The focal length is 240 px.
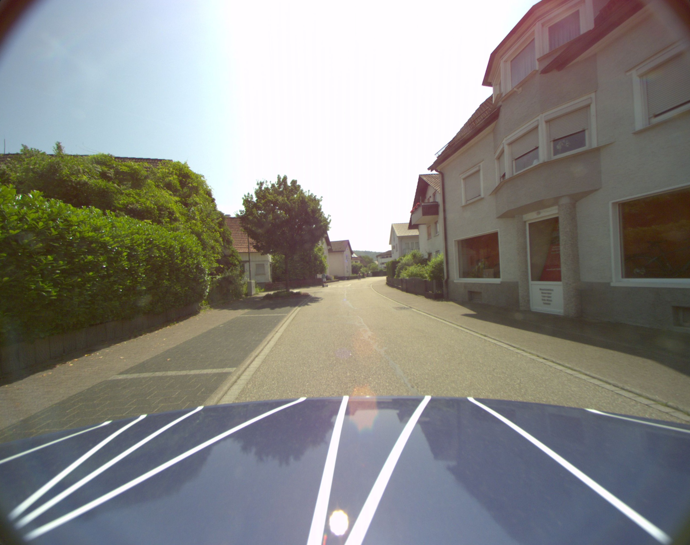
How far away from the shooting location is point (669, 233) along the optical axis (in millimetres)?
5638

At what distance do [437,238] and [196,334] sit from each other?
2064cm

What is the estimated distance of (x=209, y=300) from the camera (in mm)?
12464

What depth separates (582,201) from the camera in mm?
5982

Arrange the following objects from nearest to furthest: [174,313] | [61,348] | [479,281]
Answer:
[61,348] → [174,313] → [479,281]

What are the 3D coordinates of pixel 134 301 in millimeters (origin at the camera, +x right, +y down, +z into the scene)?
(-5497, 681, 6275)

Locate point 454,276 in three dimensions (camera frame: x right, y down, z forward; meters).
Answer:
(5.02, 0.07, 11.27)

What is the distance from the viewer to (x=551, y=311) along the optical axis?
22.5 feet

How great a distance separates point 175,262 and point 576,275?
1147cm

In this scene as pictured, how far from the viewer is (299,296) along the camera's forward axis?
657 inches

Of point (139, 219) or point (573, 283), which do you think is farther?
point (139, 219)

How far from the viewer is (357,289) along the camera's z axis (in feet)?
84.1

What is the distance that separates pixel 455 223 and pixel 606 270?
232 inches

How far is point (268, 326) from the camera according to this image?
7863mm

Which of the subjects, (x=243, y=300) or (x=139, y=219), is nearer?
(x=139, y=219)

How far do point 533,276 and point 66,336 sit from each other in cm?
1165

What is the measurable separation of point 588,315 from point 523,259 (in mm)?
2159

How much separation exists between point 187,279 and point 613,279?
1218 cm

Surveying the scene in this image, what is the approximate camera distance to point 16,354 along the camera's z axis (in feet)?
13.9

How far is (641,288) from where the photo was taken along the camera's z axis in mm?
5259

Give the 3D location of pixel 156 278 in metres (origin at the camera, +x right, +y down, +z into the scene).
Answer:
(-5.46, 0.09, 6.97)

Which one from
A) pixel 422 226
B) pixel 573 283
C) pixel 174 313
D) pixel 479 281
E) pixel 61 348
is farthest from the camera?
pixel 422 226

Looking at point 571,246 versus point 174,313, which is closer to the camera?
point 571,246
